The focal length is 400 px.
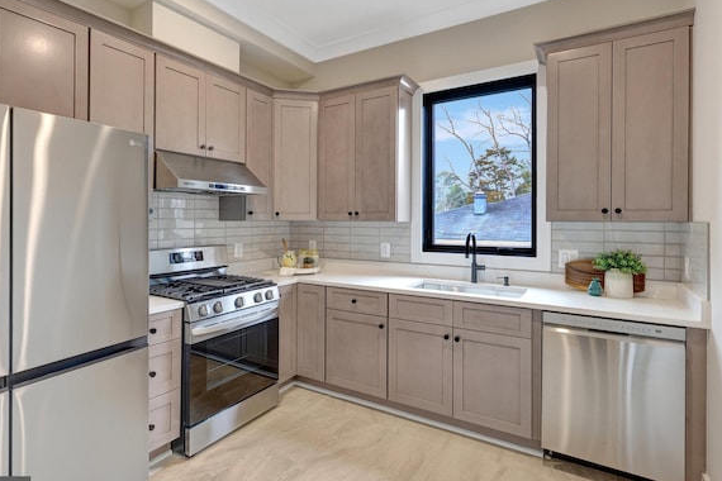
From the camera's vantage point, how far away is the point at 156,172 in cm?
249

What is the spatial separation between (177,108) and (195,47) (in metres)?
0.58

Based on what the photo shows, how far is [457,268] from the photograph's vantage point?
3228 mm

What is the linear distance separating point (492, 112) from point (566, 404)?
2.12 m

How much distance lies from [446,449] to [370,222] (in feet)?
6.11

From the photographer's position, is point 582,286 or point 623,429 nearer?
point 623,429

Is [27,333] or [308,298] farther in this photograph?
[308,298]

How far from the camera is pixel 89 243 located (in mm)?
1504

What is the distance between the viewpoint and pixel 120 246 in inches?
63.8

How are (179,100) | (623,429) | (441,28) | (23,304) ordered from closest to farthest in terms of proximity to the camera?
(23,304), (623,429), (179,100), (441,28)

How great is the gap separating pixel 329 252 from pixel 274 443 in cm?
180

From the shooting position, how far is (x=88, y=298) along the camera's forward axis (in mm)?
1508

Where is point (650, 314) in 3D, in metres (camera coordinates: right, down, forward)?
(1.46, 0.37, 2.08)

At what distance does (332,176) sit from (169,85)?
1428 mm

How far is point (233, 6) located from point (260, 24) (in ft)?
0.91

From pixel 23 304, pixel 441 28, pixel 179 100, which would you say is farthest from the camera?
pixel 441 28

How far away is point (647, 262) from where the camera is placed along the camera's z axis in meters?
2.60

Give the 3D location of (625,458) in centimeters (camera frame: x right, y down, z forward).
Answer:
(136, 113, 214)

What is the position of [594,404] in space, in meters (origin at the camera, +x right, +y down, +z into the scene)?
(1.25, 0.88, 2.20)

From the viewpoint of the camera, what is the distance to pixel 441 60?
3.27 m

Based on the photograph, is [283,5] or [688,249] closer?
[688,249]

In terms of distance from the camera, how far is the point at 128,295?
166 centimetres

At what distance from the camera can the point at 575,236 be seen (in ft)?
9.19
